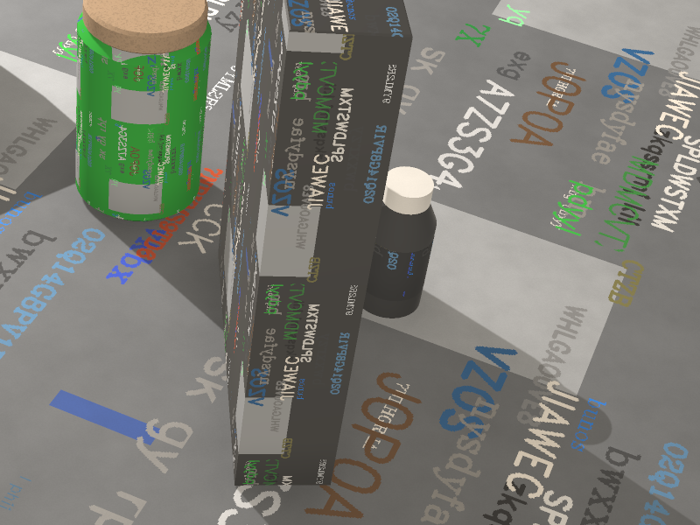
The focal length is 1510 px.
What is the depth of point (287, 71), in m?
0.654
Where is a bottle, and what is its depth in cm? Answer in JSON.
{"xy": [402, 244], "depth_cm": 91.2}
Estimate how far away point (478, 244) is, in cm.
101.9
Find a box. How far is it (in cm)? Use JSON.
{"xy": [303, 220], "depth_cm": 71.2}
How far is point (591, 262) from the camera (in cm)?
102.0
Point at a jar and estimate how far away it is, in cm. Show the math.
Pixel: (141, 105)
Endpoints: (76, 109), (204, 111)
Span in the image = sqrt((204 - 76)^2 + (111 - 109)^2) = 128 px
True span: about 8.0 cm
Distance from the camera = focal length * true span / span in the image = 1510 * 8.0 / 128 = 94.4 cm
